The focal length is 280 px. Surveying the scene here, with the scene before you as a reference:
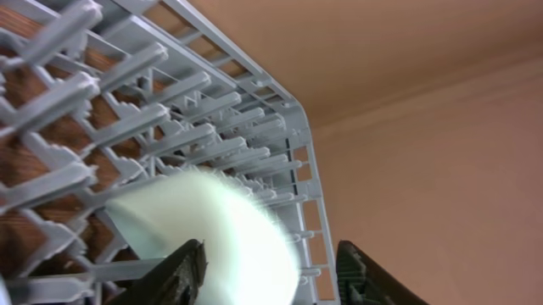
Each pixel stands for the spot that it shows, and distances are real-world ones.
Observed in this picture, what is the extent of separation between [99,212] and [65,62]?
0.397 ft

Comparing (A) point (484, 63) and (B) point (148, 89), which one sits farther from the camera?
(A) point (484, 63)

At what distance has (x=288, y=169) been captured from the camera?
0.46m

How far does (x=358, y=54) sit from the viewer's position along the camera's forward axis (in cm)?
37.5

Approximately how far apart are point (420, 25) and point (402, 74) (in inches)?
4.86

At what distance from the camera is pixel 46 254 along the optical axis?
0.17m

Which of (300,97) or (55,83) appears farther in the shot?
(300,97)

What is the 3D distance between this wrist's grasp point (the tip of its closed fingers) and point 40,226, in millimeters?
170

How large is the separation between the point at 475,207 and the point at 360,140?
224 millimetres

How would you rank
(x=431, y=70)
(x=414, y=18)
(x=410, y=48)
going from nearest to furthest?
(x=414, y=18)
(x=410, y=48)
(x=431, y=70)

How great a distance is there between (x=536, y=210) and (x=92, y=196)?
58.9 centimetres

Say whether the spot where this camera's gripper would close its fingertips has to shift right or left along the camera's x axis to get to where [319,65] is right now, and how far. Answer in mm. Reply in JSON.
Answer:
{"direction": "right", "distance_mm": 72}

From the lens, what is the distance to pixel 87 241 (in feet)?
0.67

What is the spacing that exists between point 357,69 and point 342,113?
16.2 centimetres

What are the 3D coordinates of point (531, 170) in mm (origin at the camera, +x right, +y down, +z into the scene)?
(416, 30, 431)

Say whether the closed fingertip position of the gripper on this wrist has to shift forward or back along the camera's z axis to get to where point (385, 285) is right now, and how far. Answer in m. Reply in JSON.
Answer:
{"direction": "back", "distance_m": 0.033}

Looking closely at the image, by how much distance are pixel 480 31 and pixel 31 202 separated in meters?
0.51

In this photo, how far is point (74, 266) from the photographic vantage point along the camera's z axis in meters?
0.19

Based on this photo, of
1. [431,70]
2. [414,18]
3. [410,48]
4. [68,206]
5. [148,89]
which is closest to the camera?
[68,206]

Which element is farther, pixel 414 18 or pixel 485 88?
pixel 485 88

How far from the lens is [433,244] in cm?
46.9

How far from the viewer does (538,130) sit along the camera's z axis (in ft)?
1.43

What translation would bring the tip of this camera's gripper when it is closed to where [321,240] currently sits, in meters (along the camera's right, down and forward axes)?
(0.085, 0.106, 0.344)

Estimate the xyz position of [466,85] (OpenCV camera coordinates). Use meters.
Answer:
(0.353, -0.118, 0.487)

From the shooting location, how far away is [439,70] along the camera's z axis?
0.46 metres

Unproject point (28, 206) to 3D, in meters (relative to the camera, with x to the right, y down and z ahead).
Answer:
(-0.152, 0.034, 0.172)

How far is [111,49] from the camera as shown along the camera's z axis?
0.846 ft
